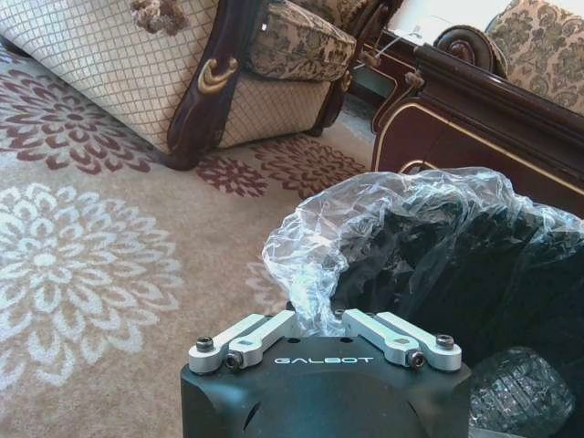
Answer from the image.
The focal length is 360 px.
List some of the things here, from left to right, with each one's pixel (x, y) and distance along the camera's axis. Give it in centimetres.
1. beige upholstered sofa: [239, 71]; 91.8 cm
2. patterned seat cushion: [294, 42]; 96.8 cm
3. dark wooden table: [463, 114]; 69.7 cm
4. patterned seat cushion: [541, 42]; 200.5 cm

